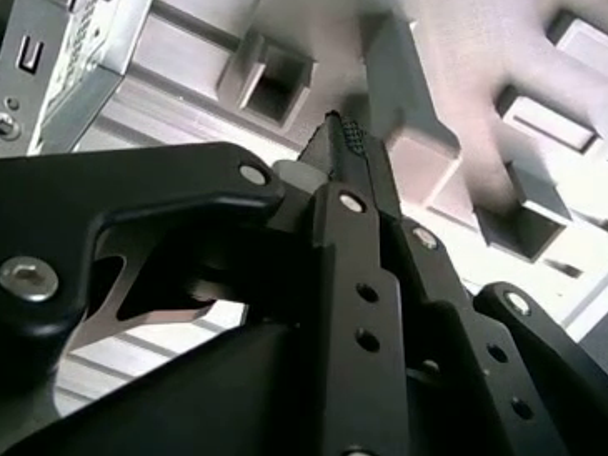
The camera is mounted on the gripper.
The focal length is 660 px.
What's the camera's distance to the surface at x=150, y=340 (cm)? ~48.5 cm.
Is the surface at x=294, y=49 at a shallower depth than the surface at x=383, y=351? Nope.
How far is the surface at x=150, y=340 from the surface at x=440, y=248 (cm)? ~39.1 cm.
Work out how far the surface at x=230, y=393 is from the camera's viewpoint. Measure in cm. ~7.9 cm.
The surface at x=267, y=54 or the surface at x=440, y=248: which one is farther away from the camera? The surface at x=267, y=54.
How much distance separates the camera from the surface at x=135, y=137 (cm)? ~39.3 cm.
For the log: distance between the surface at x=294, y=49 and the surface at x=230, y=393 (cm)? ~29.7 cm.
